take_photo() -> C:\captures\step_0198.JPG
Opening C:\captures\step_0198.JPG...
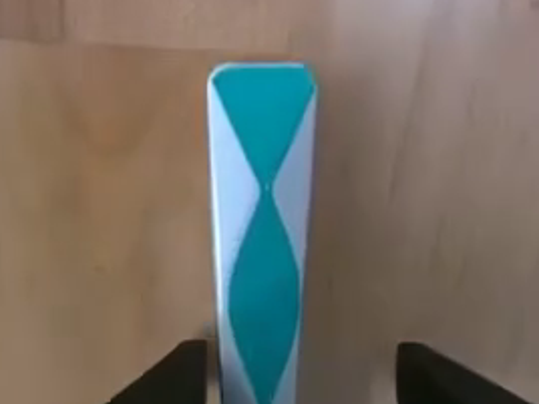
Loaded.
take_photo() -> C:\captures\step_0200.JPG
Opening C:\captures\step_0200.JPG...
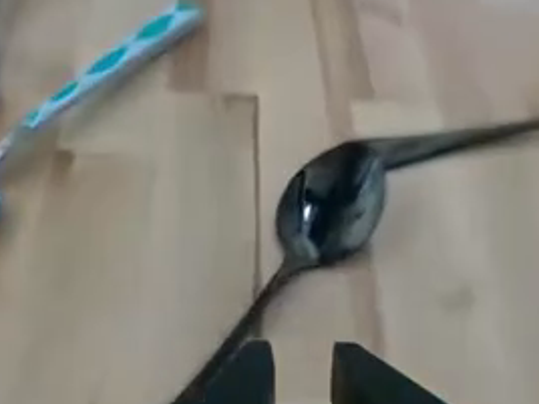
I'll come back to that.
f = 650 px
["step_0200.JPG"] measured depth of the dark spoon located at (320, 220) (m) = 0.244
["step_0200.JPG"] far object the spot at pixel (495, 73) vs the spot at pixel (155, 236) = spot at pixel (495, 73)
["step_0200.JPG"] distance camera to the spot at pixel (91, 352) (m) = 0.214
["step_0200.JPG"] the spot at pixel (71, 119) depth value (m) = 0.289
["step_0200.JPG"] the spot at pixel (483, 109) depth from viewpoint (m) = 0.323
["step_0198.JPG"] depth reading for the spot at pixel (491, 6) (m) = 0.093
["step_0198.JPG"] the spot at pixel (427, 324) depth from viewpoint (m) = 0.106
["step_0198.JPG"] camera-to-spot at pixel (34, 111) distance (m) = 0.095
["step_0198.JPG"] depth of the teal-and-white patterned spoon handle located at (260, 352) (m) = 0.094
